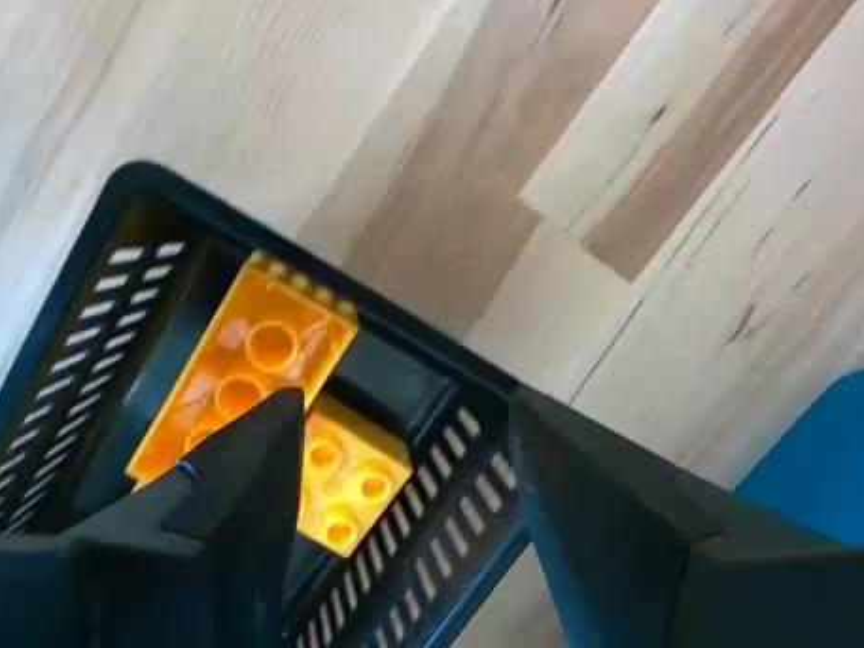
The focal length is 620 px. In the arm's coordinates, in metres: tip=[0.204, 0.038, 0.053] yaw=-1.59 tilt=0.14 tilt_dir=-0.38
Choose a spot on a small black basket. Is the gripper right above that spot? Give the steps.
Small black basket: at (112, 327)
Where the gripper would land: (388, 335)
Offset right in the picture: about -0.068 m
Offset up in the picture: about 0.008 m
Picture right, in the arm's axes = (cos(yaw), sin(yaw)) = (cos(-1.59), sin(-1.59)) = (-0.019, -1.000)
Picture up, in the arm's axes = (-sin(yaw), cos(yaw)) = (1.000, -0.019)
Move = offset right * picture right + offset up * picture up = -0.068 * (-0.019, -1.000) + 0.008 * (1.000, -0.019) = (0.009, 0.068) m
Goal = tip + move = (0.204, 0.038) + (0.009, 0.068) = (0.213, 0.106) m
Distance to move = sqrt(0.009^2 + 0.068^2) = 0.069 m
Lined up (within 0.02 m)? 0.069 >= 0.02, so no
